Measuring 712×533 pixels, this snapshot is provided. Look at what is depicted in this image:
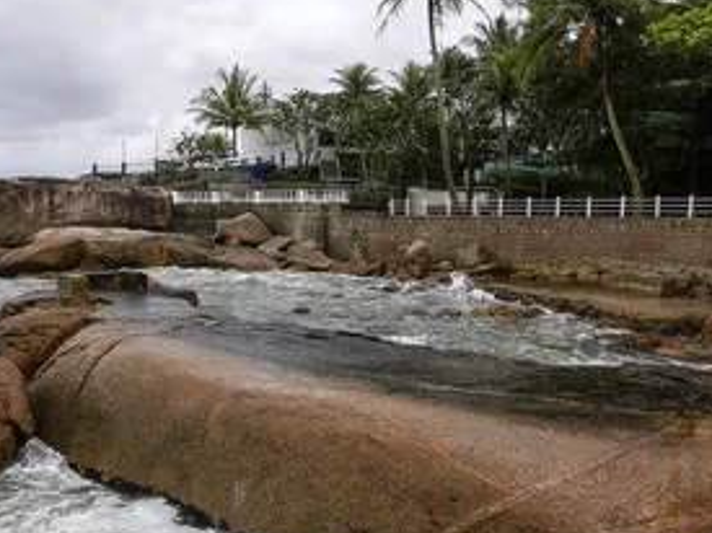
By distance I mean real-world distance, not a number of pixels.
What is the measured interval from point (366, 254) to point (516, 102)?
10.7m

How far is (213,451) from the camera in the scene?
660 centimetres

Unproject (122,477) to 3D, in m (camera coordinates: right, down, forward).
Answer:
(-2.32, 2.10, 7.06)

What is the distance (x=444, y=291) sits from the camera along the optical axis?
24.0 m

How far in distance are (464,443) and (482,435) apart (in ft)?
0.74

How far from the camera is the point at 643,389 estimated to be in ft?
28.8

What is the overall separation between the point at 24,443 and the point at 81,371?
99cm

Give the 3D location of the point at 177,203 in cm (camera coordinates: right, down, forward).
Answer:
(-947, -332, 3832)

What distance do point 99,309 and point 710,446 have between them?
938cm

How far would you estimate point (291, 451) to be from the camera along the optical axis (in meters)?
6.28

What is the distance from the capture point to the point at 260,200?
36616 mm

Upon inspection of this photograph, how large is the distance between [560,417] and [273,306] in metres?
13.7

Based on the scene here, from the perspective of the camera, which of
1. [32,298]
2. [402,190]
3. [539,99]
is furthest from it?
[402,190]

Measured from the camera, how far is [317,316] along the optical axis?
1850 centimetres

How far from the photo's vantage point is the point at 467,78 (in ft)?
131

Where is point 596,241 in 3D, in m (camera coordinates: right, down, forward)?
(7.88, -0.78, 26.25)

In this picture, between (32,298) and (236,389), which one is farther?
(32,298)

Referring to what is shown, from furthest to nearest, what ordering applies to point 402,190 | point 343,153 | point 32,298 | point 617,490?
point 343,153
point 402,190
point 32,298
point 617,490

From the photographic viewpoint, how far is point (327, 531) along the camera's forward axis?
5940 mm

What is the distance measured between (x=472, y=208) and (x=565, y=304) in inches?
409

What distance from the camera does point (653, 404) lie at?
26.0 feet

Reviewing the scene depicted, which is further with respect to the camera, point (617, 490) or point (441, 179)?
point (441, 179)

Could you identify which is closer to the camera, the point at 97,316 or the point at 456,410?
the point at 456,410
